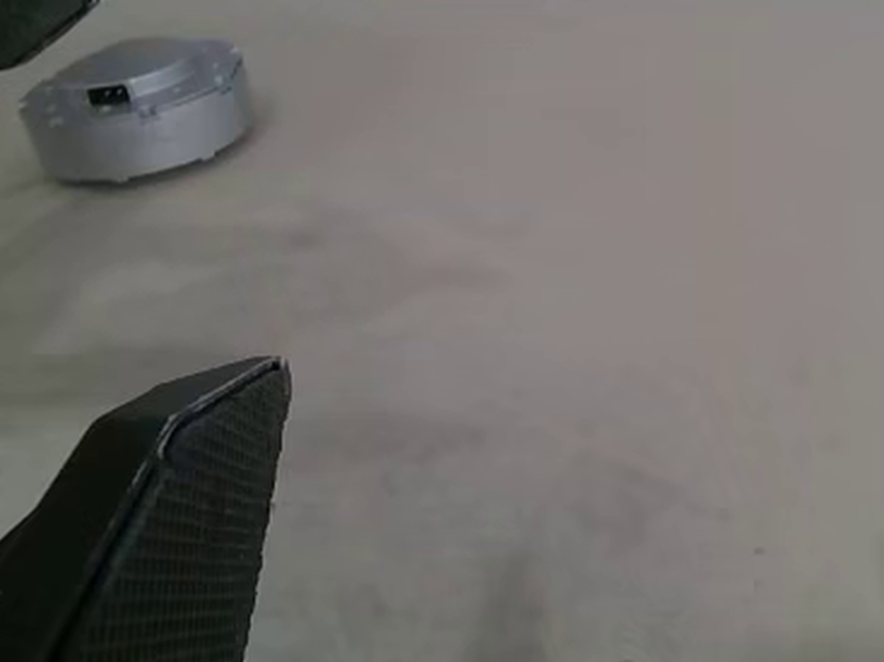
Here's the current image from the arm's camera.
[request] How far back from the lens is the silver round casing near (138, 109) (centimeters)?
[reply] Depth: 37.9 centimeters.
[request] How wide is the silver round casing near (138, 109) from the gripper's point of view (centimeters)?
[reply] Around 9.0 centimeters, I'd say.
